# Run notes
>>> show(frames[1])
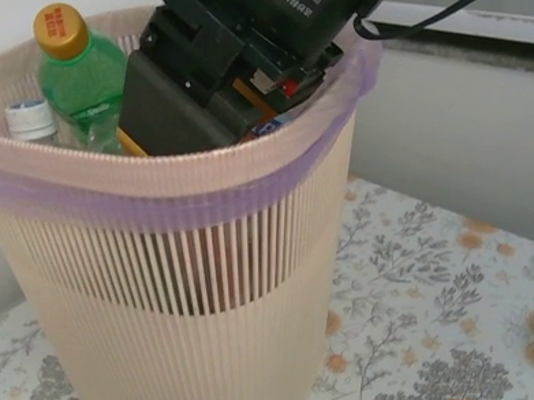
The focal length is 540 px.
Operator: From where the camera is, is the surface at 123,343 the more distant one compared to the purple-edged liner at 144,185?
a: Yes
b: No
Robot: a: Yes
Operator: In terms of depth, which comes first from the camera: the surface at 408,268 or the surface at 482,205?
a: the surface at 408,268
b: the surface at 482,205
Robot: a: the surface at 408,268
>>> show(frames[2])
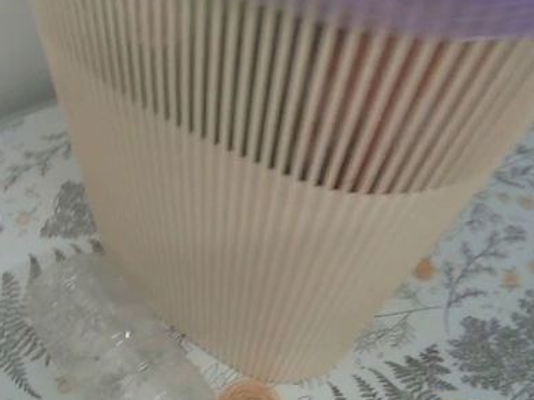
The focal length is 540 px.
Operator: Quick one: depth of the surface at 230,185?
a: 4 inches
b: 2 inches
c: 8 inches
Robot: c: 8 inches
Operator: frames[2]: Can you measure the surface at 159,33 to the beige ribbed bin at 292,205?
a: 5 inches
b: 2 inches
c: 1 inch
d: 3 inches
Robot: d: 3 inches
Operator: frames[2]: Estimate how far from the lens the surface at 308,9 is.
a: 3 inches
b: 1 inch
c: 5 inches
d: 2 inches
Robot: c: 5 inches
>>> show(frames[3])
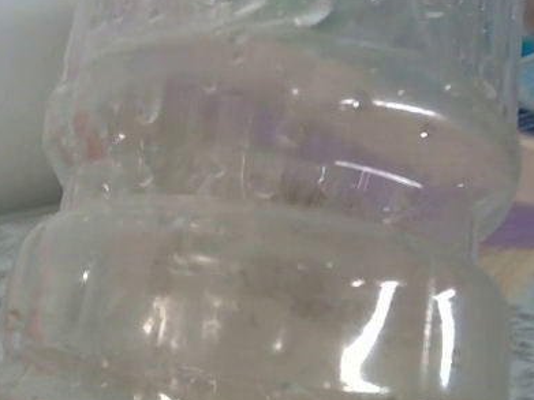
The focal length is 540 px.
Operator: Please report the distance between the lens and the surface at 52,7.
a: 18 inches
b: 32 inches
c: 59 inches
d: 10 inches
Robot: a: 18 inches
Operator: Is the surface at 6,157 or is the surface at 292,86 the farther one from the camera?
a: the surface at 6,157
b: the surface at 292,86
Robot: a: the surface at 6,157
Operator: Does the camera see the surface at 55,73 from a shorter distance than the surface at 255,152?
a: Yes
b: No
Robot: b: No
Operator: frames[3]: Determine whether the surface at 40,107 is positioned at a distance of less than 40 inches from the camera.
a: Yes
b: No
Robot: a: Yes
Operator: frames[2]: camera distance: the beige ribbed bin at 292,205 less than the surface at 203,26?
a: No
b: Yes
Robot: a: No
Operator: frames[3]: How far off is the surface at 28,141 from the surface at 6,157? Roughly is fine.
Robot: 1 inch
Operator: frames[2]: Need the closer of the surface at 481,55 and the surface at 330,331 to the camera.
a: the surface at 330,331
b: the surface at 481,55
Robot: b: the surface at 481,55
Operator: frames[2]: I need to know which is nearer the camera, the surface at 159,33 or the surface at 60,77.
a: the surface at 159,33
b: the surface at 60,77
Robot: a: the surface at 159,33
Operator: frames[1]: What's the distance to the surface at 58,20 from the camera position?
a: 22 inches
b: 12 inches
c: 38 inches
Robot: b: 12 inches
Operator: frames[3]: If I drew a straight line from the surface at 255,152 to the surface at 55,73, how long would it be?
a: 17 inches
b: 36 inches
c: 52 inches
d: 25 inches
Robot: a: 17 inches
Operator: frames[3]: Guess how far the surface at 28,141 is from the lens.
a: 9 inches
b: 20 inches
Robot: b: 20 inches
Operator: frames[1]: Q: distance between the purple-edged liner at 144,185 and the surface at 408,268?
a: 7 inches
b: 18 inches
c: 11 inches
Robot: b: 18 inches
